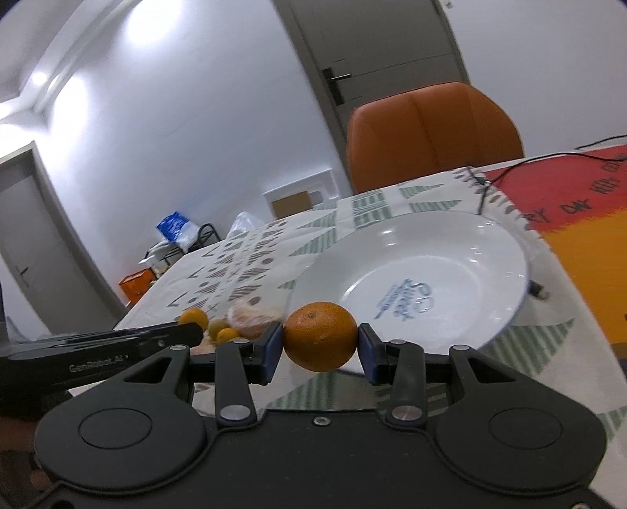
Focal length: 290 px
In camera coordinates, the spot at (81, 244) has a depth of 2.07 m.
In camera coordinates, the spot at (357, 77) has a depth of 1.41 m.
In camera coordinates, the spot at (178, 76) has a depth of 1.47 m.
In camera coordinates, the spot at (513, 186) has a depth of 0.37 m.
